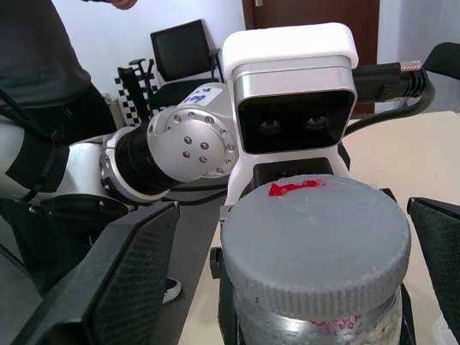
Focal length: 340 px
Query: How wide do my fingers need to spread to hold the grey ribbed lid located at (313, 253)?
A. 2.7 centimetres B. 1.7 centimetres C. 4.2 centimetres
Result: C
